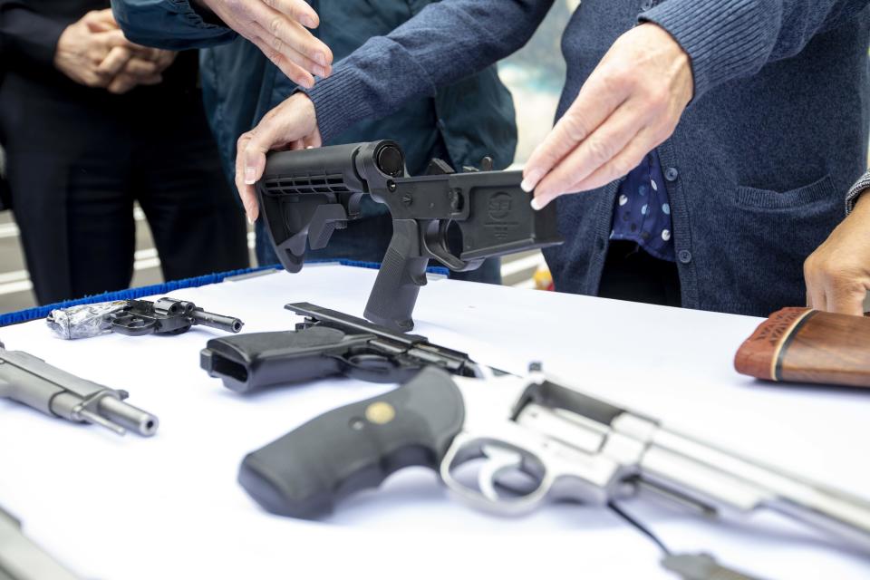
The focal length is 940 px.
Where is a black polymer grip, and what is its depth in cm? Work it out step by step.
Pixel: (356, 448)
Endpoints: (249, 493), (461, 399)
Apparent size = √((461 - 249)² + (493 - 399)²) = 232 px
Physical size ≈ 12.0 cm
Distance from the camera = focal length · physical size / apparent size = 940 · 12.0 / 232 = 48.6 cm
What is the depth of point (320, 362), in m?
0.614
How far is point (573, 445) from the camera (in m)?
0.483
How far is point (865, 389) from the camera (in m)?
0.585
